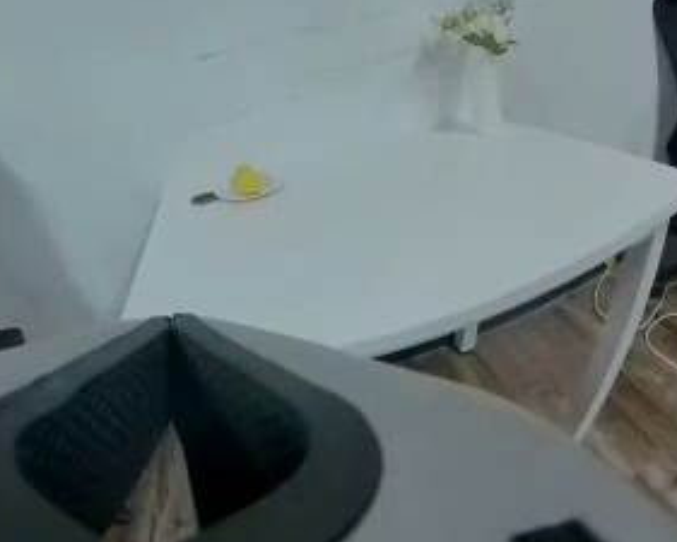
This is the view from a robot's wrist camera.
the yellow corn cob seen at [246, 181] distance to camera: 77.7 cm
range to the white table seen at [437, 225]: 59.6 cm
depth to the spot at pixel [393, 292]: 47.3 cm
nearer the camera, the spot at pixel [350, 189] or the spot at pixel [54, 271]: the spot at pixel [350, 189]
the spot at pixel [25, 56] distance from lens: 53.1 cm
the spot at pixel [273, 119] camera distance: 83.7 cm
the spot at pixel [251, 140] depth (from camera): 84.7 cm
